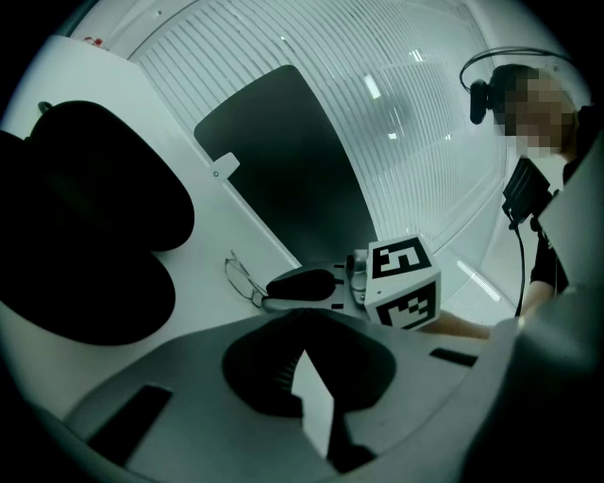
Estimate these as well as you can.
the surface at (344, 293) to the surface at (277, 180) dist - 23.9 cm
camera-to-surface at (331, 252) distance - 39.2 cm
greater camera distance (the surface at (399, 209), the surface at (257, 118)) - The surface at (399, 209)
